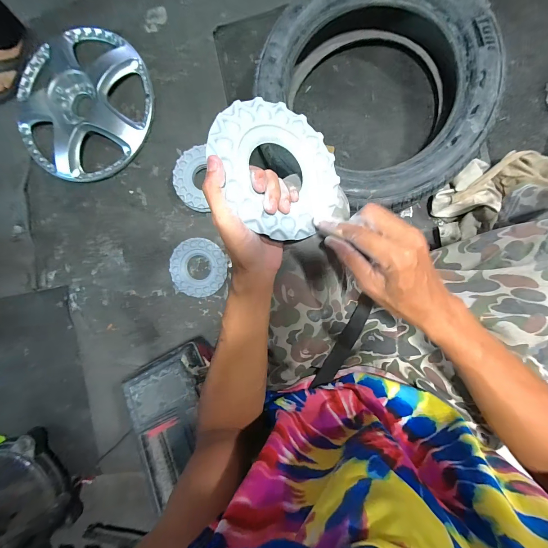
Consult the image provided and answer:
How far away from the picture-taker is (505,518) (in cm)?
19.7

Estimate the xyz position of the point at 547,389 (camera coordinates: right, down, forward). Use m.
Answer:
(0.272, 0.115, 0.279)

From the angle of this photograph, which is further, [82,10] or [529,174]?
[82,10]

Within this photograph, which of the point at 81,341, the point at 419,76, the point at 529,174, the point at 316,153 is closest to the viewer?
the point at 316,153

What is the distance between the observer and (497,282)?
1.119ft

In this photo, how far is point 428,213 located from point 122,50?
948 mm

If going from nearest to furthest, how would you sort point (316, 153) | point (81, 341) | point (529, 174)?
point (316, 153) → point (529, 174) → point (81, 341)

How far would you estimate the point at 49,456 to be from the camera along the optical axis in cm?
89.8

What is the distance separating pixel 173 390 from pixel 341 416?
0.402 meters

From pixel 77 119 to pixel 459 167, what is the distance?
1.024 metres

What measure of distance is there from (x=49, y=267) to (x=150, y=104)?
591mm

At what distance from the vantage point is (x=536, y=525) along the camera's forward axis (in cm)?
20.2

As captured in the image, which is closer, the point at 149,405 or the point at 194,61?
the point at 149,405

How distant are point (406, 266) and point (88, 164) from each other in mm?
949

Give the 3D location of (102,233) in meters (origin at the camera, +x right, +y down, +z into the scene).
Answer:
(-0.523, -0.124, 0.855)

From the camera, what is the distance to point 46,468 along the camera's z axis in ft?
2.858

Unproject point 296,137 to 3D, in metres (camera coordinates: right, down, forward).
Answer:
(0.028, -0.166, 0.343)

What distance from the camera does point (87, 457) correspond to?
89.6 cm

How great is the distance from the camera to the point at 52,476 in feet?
2.856

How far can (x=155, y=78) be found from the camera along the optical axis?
0.814 metres

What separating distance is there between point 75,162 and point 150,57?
0.377 m

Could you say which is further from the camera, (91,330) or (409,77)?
(91,330)

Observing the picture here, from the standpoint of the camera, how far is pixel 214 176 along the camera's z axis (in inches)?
10.57
